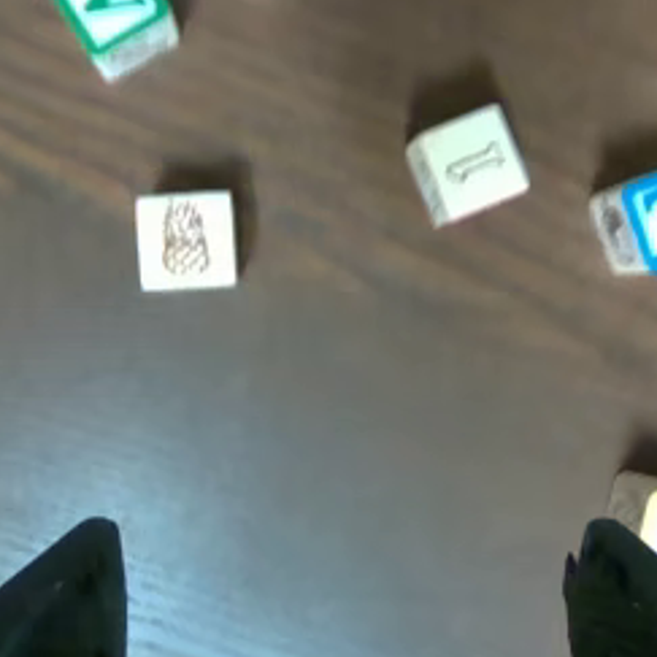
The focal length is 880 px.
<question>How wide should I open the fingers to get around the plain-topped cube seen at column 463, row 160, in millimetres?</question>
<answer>35 millimetres</answer>
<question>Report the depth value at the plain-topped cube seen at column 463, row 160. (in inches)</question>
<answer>11.4 inches</answer>
